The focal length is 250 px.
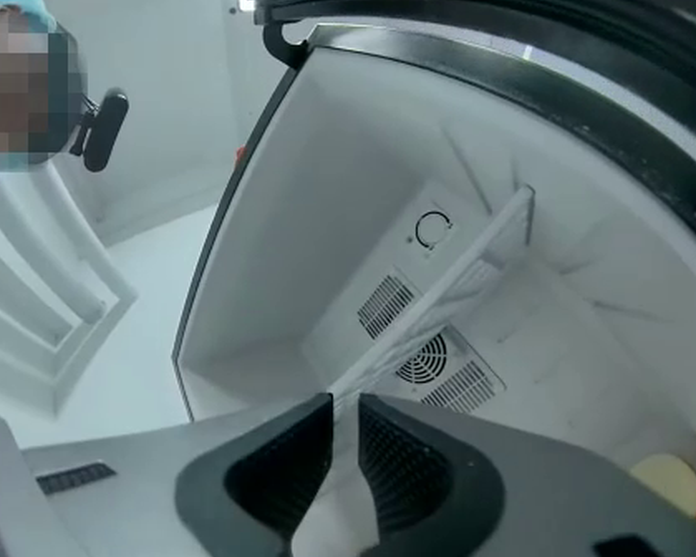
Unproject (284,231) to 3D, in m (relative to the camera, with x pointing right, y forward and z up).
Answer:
(-0.061, 0.233, 0.045)

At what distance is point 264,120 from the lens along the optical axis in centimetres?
16.6

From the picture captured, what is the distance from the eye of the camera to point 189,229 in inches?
49.62

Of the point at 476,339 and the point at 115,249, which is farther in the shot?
the point at 115,249

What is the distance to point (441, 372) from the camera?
270 millimetres

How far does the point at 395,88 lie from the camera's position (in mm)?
105

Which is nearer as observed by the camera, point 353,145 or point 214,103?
point 353,145

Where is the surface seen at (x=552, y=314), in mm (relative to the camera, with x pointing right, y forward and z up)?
(198, 203, -35)

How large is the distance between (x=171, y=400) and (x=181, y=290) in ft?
1.581

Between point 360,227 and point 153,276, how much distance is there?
4.034 feet

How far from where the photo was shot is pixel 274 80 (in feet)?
5.460

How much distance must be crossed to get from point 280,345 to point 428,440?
1.151ft

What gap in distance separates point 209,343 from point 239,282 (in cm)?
10.4

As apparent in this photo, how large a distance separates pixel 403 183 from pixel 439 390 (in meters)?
0.245

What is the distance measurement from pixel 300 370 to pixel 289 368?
0.020 m

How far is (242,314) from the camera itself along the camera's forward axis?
0.931ft

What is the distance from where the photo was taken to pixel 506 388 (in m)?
0.227

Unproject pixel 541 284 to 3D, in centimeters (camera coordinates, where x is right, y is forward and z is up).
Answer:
(18.9, 21.1, -0.6)

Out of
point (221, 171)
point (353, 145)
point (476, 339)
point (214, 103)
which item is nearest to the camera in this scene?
point (353, 145)

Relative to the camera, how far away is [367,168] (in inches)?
9.13

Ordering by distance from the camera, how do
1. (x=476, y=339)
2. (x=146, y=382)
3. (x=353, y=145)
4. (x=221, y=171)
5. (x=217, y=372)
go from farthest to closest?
1. (x=221, y=171)
2. (x=146, y=382)
3. (x=217, y=372)
4. (x=476, y=339)
5. (x=353, y=145)

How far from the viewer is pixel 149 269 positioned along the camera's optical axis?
107.7cm
